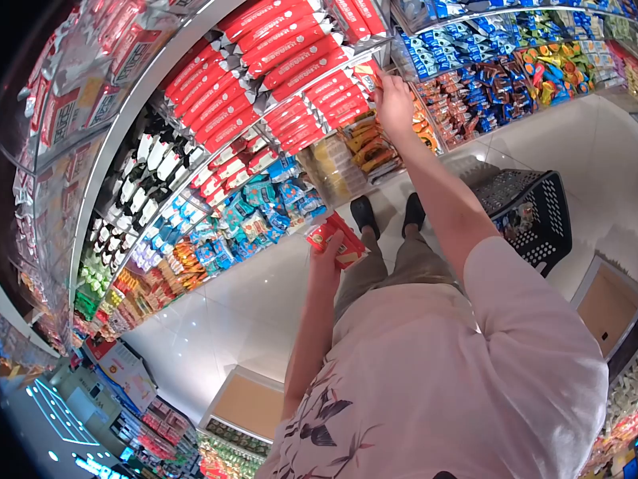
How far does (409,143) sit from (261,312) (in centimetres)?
172.5

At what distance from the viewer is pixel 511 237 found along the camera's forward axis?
935mm

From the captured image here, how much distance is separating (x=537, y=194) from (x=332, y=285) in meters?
1.040

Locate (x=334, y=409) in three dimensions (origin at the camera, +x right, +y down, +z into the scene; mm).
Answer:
(10, 172, 205)

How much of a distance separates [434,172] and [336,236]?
0.196 m

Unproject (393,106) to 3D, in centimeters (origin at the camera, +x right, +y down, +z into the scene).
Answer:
(13.1, -25.0, 39.2)

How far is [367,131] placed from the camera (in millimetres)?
650

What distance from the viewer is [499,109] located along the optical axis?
0.548m

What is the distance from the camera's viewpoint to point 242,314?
1920 mm

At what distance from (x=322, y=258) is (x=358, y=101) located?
34.7 centimetres

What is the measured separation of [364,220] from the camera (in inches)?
49.82

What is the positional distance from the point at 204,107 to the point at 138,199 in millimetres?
295

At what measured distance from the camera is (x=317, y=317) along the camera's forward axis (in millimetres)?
411

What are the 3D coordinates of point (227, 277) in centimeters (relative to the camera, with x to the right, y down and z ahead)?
(-71.4, 28.8, 178.3)

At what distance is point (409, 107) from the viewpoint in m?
0.395

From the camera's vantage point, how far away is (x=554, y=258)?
0.662 meters

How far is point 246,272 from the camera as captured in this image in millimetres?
1715

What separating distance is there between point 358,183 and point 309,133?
12.42 inches
